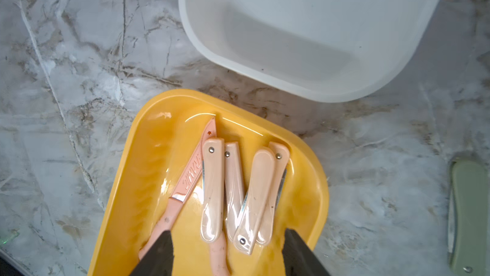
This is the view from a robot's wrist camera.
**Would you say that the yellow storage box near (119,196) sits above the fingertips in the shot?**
yes

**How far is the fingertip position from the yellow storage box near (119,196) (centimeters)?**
13.5

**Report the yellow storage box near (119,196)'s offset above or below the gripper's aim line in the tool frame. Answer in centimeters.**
down by 4.9

